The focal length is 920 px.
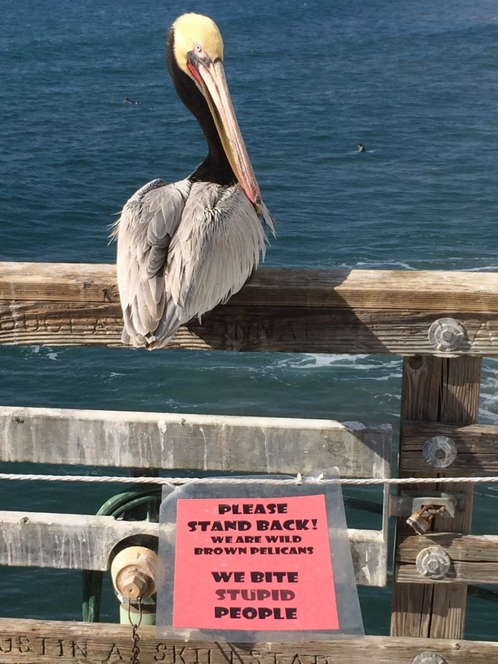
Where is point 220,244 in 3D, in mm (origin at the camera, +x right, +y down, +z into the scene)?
(-107, -333, 3498)

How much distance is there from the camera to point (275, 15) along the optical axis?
72.9 meters

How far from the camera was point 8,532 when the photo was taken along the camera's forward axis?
3.06 meters

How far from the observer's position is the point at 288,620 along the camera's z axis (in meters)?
2.93

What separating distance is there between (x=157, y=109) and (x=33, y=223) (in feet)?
55.9

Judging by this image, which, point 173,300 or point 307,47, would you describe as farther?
point 307,47

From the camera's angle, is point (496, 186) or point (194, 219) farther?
point (496, 186)

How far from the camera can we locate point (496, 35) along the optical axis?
61406mm

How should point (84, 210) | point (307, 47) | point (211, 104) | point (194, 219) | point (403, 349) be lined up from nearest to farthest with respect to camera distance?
point (403, 349)
point (194, 219)
point (211, 104)
point (84, 210)
point (307, 47)

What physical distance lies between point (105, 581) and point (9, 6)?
76.5 meters

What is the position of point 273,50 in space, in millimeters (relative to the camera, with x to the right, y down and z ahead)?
(1517, -17741, 57781)

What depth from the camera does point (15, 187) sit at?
3167 cm

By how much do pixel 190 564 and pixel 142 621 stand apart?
1.68 feet

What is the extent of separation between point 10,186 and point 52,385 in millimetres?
15038

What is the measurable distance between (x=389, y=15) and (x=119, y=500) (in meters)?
77.2

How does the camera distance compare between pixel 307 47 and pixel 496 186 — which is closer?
pixel 496 186

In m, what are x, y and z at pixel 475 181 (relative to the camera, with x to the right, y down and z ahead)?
(8.01, -5.31, 32.44)

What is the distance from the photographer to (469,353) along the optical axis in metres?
2.91

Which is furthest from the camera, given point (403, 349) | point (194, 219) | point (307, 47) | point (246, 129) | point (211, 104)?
point (307, 47)

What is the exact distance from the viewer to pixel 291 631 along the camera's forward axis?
9.66 feet

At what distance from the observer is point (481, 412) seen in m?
16.4

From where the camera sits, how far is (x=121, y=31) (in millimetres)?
65812

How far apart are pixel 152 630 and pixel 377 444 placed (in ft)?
3.23
